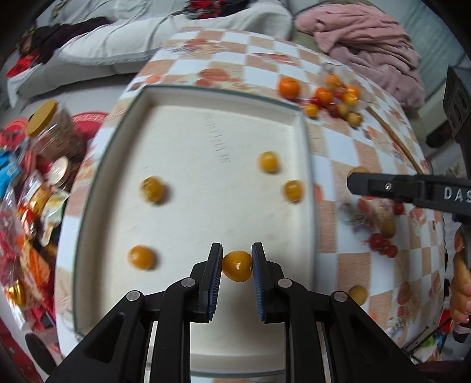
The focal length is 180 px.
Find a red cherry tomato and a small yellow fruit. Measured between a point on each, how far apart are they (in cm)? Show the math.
Red cherry tomato: at (376, 238), depth ≈ 18.1 cm
Small yellow fruit: at (268, 164), depth ≈ 18.2 cm
Gap in the image plane ≈ 17.2 cm
Depth gap = 18.2 - 18.1 = 0.1 cm
Total distance = sqrt(gap in the image plane^2 + depth gap^2) = sqrt(17.2^2 + 0.1^2) = 17.2 cm
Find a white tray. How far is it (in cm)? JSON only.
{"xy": [202, 140], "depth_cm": 19.5}
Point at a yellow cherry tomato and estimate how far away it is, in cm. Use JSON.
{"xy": [236, 262], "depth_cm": 11.1}
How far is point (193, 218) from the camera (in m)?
0.165
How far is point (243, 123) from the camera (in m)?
0.215
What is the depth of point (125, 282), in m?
0.134
